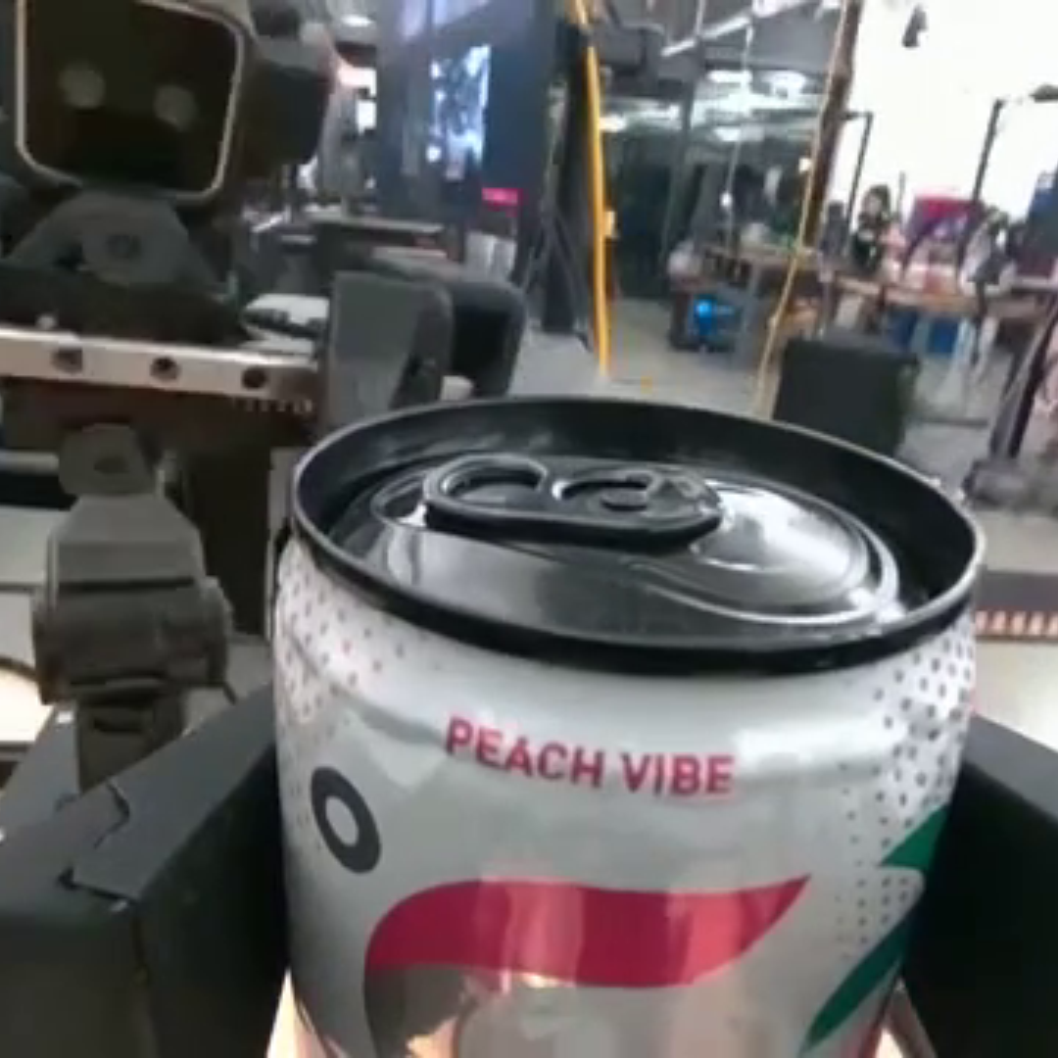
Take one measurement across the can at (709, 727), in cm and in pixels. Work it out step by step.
True size ≈ 5.2 cm
Endpoints: (280, 727), (965, 727)
Size in the image = 965 − 280 = 685 px
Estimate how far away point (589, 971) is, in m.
0.066
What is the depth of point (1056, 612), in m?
3.009
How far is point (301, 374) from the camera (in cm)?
22.9
